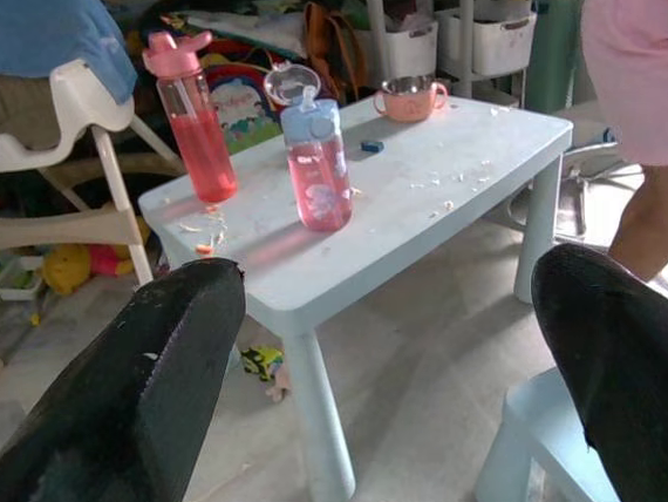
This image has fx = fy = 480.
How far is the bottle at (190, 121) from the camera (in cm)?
75.6
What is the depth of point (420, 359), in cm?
107.5
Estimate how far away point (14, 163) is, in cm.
102.5
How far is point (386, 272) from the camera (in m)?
0.654
